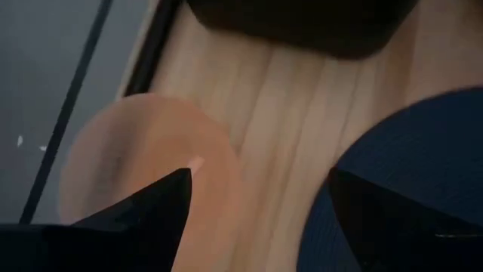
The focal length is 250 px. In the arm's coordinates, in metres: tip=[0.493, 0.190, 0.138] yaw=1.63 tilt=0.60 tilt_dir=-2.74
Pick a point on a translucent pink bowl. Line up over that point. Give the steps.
Translucent pink bowl: pixel (136, 166)
Spot straight below the gripper: (285, 186)
Error right in the image ≈ -0.165 m
Error up in the image ≈ 0.022 m
Image right, in the arm's axes = (cos(yaw), sin(yaw)) = (cos(1.63), sin(1.63)) = (-0.059, 0.998)
Image up, in the arm's axes = (-sin(yaw), cos(yaw)) = (-0.998, -0.059)
Move = error right × image right + error up × image up = -0.165 × (-0.059, 0.998) + 0.022 × (-0.998, -0.059) = (-0.012, -0.166) m
Target = tip + move = (0.493, 0.190) + (-0.012, -0.166) = (0.481, 0.024) m
Length of the move = √((-0.012)² + (-0.166)²) = 0.166 m
Already lined up (within 0.02 m)? 0.166 ≥ 0.02, so no
